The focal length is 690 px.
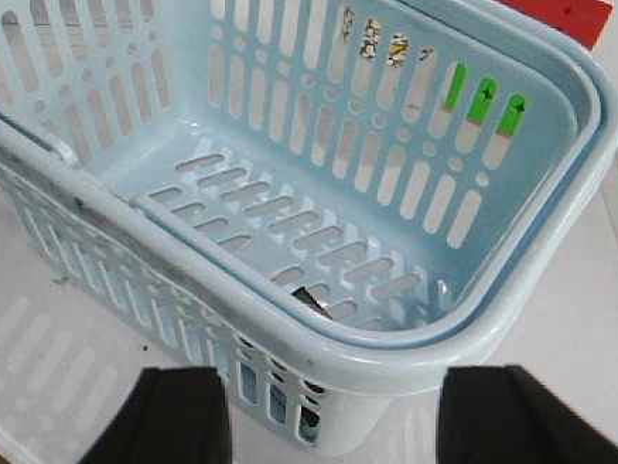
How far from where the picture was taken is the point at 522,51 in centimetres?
35.9

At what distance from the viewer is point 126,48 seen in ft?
1.50

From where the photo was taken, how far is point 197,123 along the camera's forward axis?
1.764 feet

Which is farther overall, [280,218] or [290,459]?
[280,218]

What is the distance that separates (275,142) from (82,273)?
17.0 centimetres

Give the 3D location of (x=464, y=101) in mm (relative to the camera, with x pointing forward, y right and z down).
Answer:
(392, 88, -74)

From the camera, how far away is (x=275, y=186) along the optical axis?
512 millimetres

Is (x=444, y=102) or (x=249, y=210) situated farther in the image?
(x=249, y=210)

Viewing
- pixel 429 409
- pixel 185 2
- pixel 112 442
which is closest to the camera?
pixel 112 442

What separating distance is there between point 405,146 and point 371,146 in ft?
0.11

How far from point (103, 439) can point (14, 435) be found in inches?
13.51

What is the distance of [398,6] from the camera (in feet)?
1.26

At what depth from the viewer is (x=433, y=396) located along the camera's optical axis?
1.419 ft

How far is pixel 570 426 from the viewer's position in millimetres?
90

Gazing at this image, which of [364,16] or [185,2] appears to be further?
[185,2]

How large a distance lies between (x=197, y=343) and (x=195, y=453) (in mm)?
295

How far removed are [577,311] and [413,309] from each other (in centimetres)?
11.9

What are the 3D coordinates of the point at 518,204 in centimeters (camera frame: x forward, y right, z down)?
(38.8, 11.7, -1.5)

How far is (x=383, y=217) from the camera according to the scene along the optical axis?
1.604 feet

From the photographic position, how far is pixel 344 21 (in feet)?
1.37

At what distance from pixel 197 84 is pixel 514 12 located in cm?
24.5

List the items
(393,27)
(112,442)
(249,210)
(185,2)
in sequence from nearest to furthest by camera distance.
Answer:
(112,442) → (393,27) → (185,2) → (249,210)

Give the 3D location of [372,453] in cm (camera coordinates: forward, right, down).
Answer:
(40.7, 3.7, 12.9)
